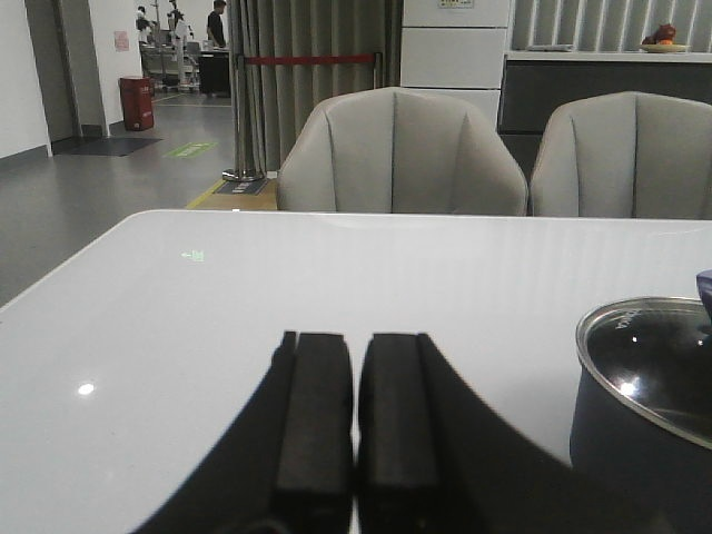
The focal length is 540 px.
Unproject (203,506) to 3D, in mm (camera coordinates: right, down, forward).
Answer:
(-18, 32, 66)

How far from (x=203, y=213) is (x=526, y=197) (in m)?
0.597

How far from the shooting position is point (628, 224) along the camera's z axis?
83.6cm

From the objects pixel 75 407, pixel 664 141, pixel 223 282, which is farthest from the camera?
pixel 664 141

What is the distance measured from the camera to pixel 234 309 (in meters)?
0.561

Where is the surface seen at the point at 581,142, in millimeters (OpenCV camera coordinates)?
(455, -202, 1114)

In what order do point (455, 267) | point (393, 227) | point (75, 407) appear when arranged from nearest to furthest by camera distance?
point (75, 407), point (455, 267), point (393, 227)

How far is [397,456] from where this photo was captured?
8.2cm

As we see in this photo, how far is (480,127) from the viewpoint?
110.3 centimetres

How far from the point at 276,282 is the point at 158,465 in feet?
0.945

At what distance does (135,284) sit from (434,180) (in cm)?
68.6

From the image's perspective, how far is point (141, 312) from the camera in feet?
1.803

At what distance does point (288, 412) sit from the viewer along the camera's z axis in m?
0.087

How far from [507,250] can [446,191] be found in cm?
41.1

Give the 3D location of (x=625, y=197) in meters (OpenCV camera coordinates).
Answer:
(0.557, -0.093, 1.138)

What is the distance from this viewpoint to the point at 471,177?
1.087 metres

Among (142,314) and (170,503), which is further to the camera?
(142,314)

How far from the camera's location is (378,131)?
3.751ft

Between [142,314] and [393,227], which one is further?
[393,227]

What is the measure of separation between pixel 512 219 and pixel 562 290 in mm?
252

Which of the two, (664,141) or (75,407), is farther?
(664,141)

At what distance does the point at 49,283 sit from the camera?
0.584 m
